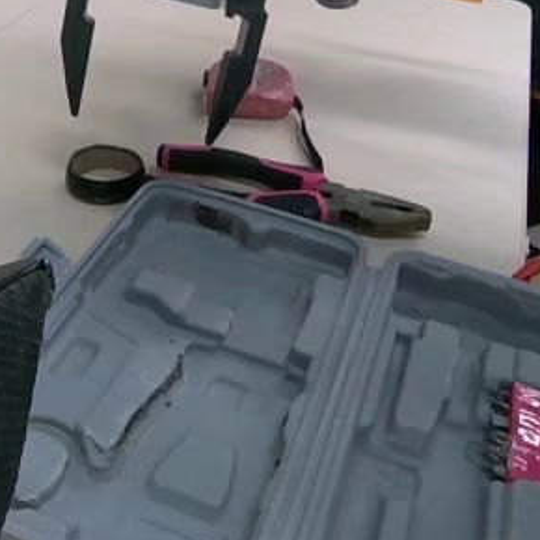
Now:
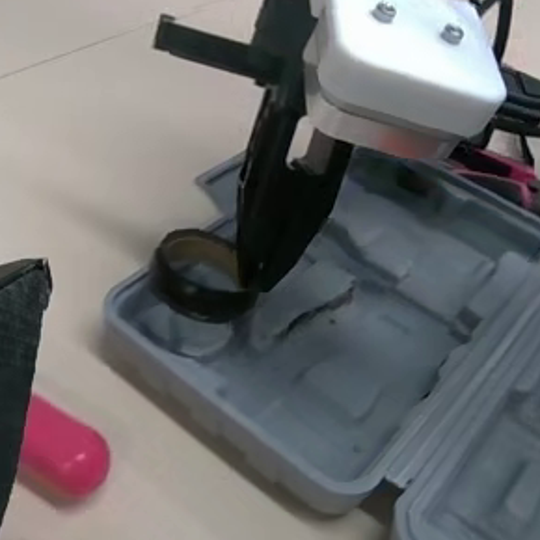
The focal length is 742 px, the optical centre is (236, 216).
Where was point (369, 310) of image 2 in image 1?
[202, 377]
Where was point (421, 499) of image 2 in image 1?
out of view
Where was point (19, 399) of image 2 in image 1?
on the gripper
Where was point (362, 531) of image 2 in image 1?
out of view
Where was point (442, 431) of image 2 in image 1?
[301, 495]
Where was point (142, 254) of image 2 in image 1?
out of view
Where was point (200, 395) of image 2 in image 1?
out of view
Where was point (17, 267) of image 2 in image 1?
on the gripper
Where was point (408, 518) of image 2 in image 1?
out of view
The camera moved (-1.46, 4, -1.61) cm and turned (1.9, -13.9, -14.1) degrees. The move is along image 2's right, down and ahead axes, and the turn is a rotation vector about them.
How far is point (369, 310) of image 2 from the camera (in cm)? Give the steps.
Match in image 1: (202, 377)
Lens distortion: small
Corrected for the turn = (202, 377) rotated by (-1.9, 13.9, 14.1) degrees = (340, 414)
Parallax in y = 414 − 310 = 104 px
Pixels from centre = 414 − 216 = 198 px
Depth = (focal length × move down − pixels from centre × move ahead) ÷ parallax = (742 × 4 − 198 × (-1.61)) ÷ 104 = (2968 − (-318.78)) ÷ 104 = 3286.78 ÷ 104 = 31.6 cm
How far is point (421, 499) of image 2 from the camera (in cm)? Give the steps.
Match in image 1: out of view, so can't triangulate
Depth ≈ 23.3 cm
